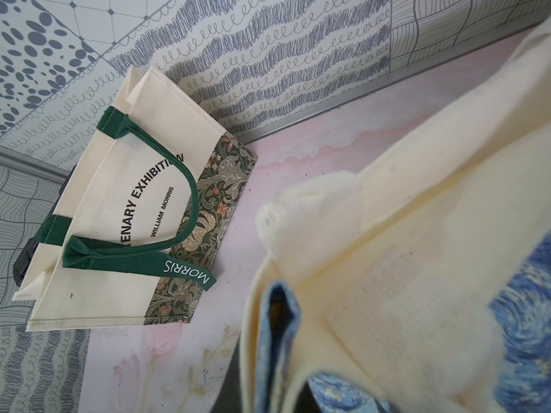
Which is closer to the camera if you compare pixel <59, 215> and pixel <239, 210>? Pixel <59, 215>.
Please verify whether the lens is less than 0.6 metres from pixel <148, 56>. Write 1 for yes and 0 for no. 1
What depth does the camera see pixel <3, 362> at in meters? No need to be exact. Approximately 0.43 metres.
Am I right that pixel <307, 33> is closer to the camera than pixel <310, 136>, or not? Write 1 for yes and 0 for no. 1
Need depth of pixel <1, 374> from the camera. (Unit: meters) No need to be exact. Approximately 0.43 metres.
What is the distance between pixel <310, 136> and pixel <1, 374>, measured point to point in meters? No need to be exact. Approximately 0.75 metres.
